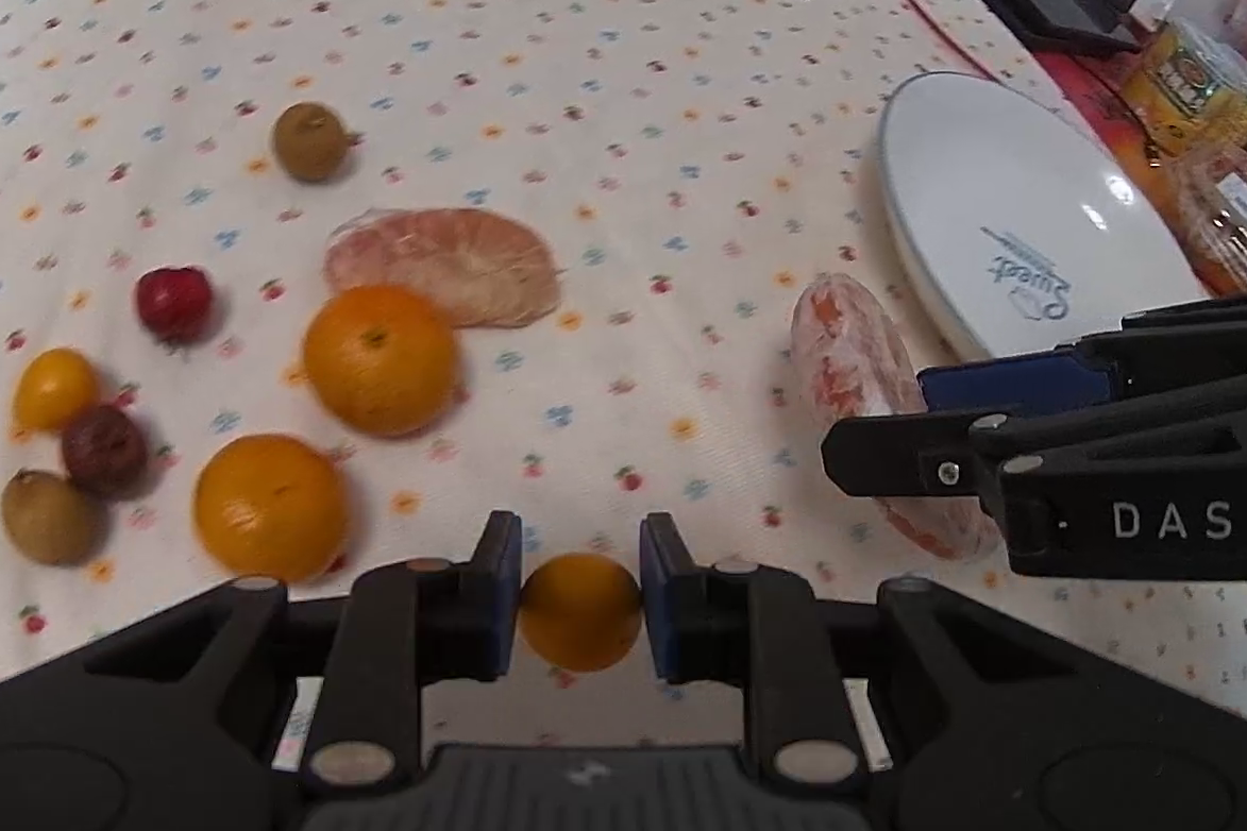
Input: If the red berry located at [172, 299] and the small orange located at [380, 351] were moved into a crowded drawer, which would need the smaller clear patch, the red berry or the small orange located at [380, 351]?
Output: the red berry
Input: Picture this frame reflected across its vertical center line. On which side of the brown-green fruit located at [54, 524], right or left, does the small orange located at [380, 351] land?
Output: left
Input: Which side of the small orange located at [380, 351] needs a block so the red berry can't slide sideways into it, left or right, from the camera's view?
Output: left
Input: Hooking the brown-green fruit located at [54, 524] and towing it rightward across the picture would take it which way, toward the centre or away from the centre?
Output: toward the centre
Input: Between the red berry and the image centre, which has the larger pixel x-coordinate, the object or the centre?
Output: the centre
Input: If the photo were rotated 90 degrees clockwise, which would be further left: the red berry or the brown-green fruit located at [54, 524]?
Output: the brown-green fruit
